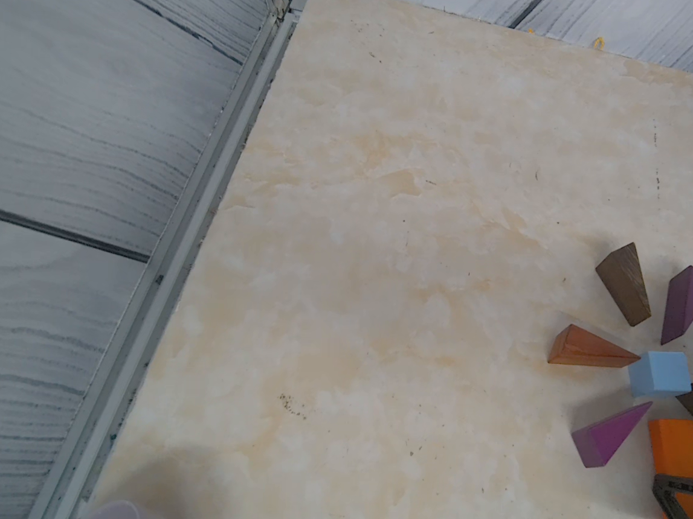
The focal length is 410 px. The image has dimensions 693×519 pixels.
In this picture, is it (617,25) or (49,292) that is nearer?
(49,292)

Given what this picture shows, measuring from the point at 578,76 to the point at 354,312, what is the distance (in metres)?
0.353

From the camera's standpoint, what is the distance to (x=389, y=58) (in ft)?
1.518

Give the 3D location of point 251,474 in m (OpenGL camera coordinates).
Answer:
(-0.067, -0.148, -0.293)

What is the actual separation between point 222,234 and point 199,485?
19.1cm

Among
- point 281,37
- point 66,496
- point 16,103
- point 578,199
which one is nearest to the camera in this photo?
point 16,103

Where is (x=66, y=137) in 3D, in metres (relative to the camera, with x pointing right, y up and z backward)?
(-0.196, 0.078, -0.343)

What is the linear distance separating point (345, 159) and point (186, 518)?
0.307 meters

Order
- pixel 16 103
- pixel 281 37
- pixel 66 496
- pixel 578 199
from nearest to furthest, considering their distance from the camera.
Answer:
pixel 16 103
pixel 66 496
pixel 578 199
pixel 281 37

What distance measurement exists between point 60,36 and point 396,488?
14.74 inches

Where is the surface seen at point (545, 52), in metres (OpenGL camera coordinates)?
(0.226, 0.215, -0.456)

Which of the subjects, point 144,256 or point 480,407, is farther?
point 144,256

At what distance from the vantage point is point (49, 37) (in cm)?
32.6

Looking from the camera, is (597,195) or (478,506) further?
(597,195)

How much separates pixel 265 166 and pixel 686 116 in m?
0.441

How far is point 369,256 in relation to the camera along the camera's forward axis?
1.182ft

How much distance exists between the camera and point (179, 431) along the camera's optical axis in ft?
1.024

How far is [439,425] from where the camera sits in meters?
0.294

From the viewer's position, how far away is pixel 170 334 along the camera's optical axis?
0.345 meters

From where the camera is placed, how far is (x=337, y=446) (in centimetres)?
29.5

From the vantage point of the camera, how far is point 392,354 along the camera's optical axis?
32.1cm

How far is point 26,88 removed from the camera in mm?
316
